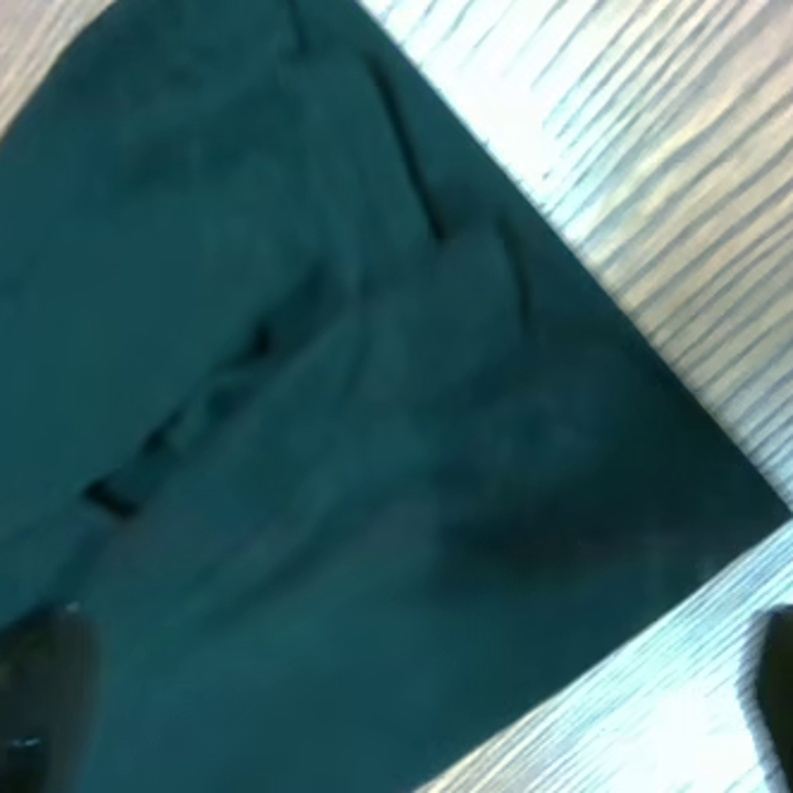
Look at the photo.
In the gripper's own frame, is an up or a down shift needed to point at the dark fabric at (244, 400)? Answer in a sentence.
For pointing at the dark fabric at (244, 400), the required vertical shift in the gripper's own frame is down.
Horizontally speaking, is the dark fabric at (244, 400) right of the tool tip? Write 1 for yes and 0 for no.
0
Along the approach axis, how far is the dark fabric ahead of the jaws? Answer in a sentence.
Along where the gripper points, the separation between its tips and the dark fabric is 0.167 m.
